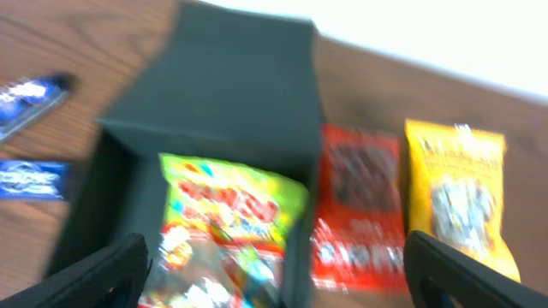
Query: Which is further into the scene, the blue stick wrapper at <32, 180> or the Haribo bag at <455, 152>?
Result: Haribo bag
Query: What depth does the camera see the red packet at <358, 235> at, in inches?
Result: 11
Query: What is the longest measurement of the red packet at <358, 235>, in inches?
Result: 6
